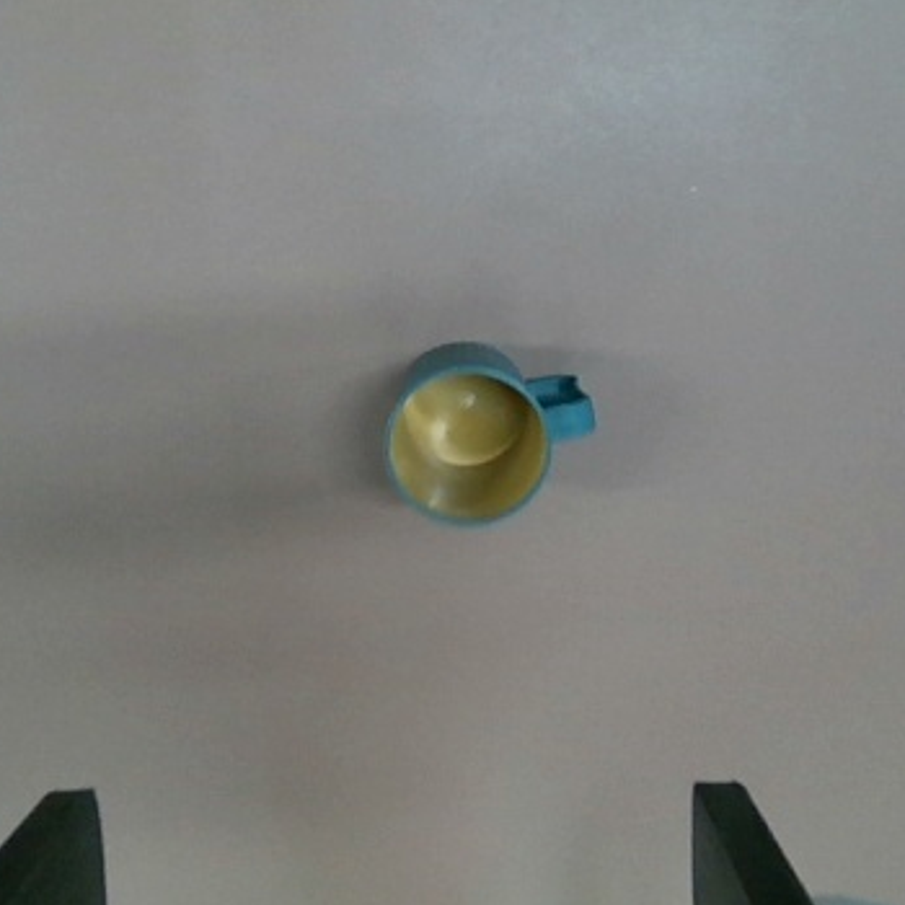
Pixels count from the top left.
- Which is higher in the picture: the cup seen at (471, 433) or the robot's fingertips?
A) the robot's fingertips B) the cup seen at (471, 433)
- B) the cup seen at (471, 433)
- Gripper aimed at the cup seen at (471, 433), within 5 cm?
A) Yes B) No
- A) Yes
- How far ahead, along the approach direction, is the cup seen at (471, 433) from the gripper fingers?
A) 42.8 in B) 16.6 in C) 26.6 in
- B) 16.6 in
